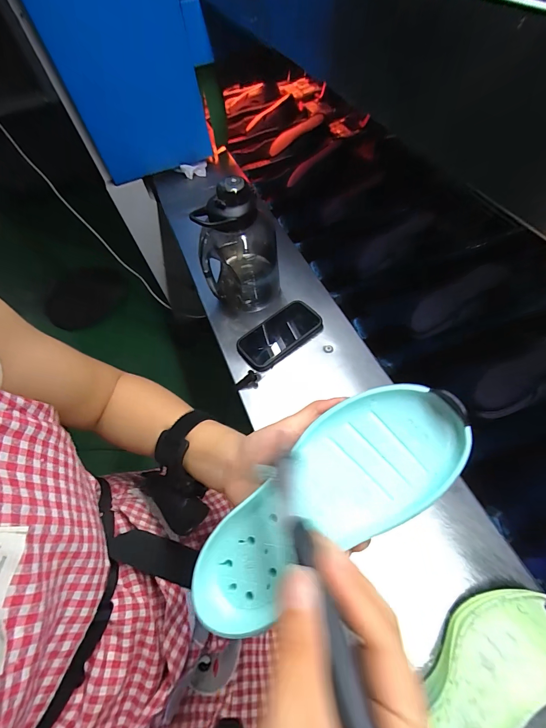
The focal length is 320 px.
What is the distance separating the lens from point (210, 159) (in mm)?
936

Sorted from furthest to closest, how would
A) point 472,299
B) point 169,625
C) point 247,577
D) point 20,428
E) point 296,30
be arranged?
point 472,299 > point 296,30 > point 169,625 > point 247,577 > point 20,428

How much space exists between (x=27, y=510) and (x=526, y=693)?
0.468 m

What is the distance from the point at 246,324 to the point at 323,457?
0.411m

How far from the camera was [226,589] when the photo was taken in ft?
0.725

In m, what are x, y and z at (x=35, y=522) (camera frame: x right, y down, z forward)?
(-0.140, 0.094, 0.188)

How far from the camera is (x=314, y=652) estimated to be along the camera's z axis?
12.4 centimetres

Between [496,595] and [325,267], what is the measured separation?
0.630 m

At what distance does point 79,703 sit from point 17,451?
0.214 meters

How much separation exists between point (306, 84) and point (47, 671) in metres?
1.497

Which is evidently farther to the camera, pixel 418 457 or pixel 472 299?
pixel 472 299

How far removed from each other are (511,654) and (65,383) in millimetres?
503

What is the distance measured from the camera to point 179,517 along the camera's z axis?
28.8 cm

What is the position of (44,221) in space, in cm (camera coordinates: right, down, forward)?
(-110.1, -68.7, 153.0)

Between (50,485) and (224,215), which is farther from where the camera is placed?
(224,215)

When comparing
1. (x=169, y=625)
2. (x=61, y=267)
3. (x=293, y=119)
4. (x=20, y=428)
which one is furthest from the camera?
(x=61, y=267)

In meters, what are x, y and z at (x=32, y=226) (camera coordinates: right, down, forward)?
(-1.177, -0.671, 1.555)

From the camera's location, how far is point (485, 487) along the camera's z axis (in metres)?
0.471

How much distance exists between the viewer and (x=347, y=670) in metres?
0.120

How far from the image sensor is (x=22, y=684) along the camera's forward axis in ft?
0.561

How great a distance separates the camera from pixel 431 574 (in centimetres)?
38.8

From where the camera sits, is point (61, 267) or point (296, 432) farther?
point (61, 267)

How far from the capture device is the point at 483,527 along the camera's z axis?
0.405m
